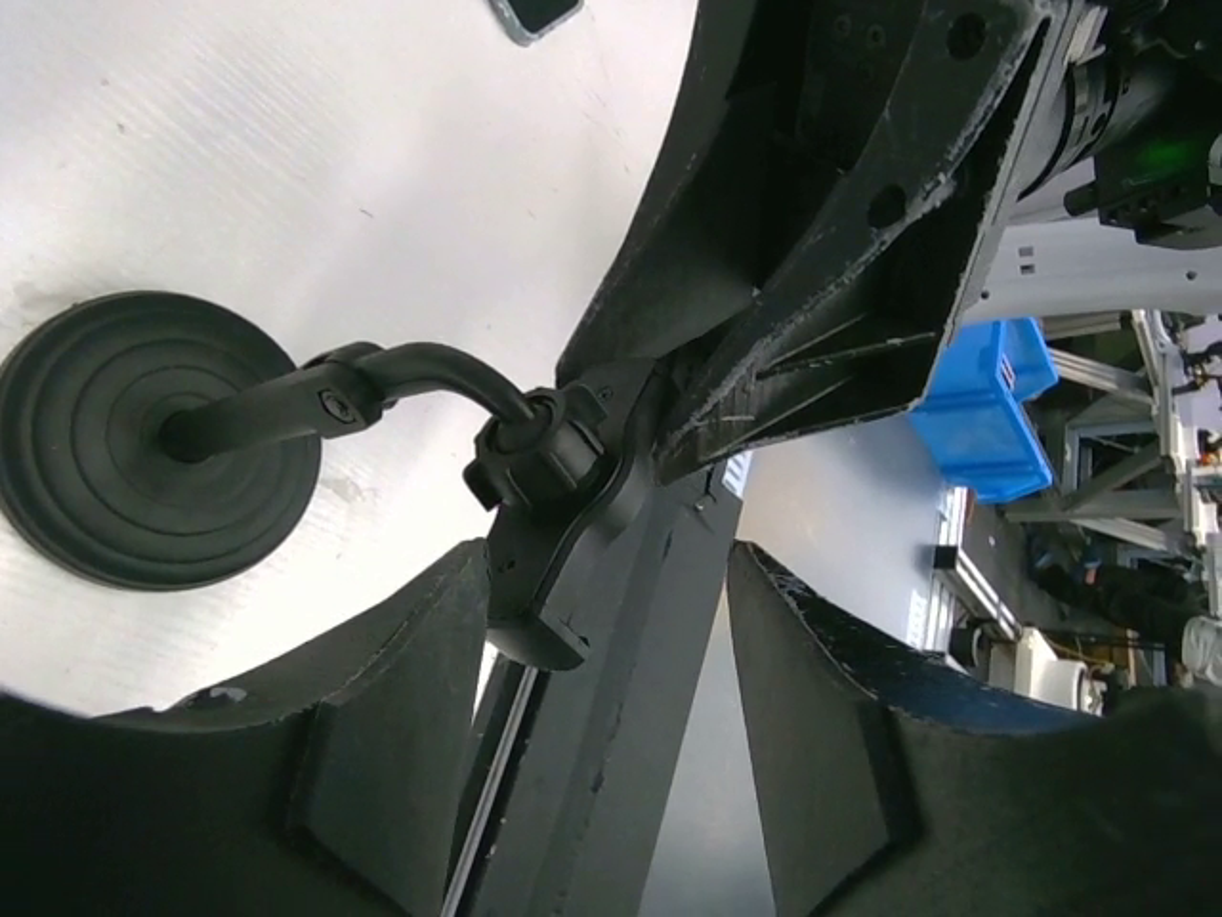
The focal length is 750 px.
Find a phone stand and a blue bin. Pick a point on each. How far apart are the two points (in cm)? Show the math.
Phone stand: at (144, 440), depth ≈ 26.7 cm
Blue bin: at (984, 402), depth ≈ 74.4 cm
Difference across the image ≈ 54.1 cm
Depth difference = 74.4 − 26.7 = 47.7 cm
Total distance = √(difference across the image² + depth difference²) = √(54.1² + 47.7²) = 72.1 cm
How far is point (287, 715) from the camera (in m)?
0.07
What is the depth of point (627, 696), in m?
0.46
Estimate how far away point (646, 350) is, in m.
0.20
